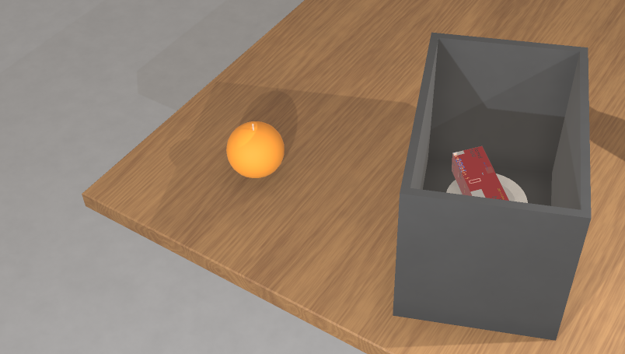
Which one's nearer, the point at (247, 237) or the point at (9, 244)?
point at (247, 237)
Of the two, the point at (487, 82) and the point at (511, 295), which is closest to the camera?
point at (511, 295)
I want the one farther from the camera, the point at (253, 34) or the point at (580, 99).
point at (253, 34)
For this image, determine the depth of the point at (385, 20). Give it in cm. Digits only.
154.0
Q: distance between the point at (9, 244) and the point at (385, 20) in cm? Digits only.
113.9
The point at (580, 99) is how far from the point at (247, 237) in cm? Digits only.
47.1
